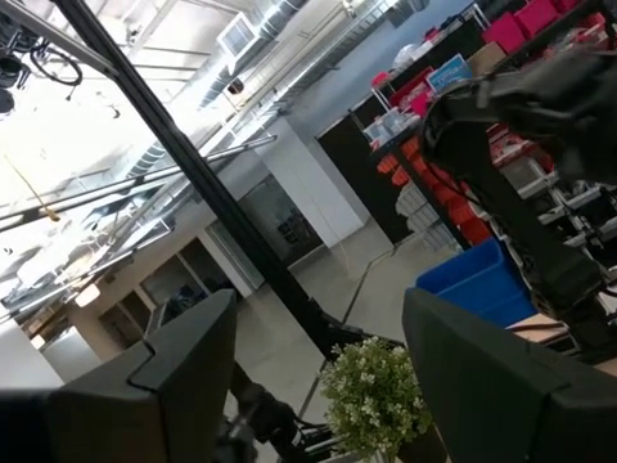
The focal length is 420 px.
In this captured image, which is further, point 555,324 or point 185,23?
point 185,23

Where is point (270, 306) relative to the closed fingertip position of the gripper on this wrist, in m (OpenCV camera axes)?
(-0.486, 0.919, 5.050)

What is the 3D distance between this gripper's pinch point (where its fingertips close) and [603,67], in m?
0.359

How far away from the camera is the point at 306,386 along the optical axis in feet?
10.880

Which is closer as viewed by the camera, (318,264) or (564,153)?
(564,153)

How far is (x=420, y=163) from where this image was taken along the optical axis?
9.093ft

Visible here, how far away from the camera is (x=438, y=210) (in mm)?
2756

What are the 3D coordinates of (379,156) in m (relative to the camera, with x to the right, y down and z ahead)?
(0.472, -0.505, 2.840)

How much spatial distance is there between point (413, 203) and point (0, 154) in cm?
334.9

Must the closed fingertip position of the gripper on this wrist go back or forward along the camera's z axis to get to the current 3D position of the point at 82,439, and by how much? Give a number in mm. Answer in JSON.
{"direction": "back", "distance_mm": 72}

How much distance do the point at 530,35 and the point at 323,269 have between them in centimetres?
377.7

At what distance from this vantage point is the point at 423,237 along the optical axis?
2.949 m

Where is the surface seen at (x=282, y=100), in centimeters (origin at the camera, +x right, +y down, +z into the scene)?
(-35.1, -168.0, 535.0)

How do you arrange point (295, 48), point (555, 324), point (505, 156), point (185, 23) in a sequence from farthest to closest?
point (295, 48) → point (185, 23) → point (505, 156) → point (555, 324)

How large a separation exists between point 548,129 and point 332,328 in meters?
0.478

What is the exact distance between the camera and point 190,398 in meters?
0.068

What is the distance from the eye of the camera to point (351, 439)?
1.942 ft

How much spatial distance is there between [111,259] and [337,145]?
10.518 ft

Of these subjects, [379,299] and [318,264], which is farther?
[318,264]

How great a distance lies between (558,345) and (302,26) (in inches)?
186.62

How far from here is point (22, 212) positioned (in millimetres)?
2798

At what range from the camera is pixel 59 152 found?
3.793 metres

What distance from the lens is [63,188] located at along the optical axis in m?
4.305

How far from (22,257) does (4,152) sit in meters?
1.981

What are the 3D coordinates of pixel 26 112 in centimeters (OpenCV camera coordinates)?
(-221.5, -93.5, 308.5)

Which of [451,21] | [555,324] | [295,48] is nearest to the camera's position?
[555,324]

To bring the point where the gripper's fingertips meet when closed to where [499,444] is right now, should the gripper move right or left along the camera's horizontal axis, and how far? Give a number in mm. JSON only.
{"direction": "right", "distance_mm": 29}
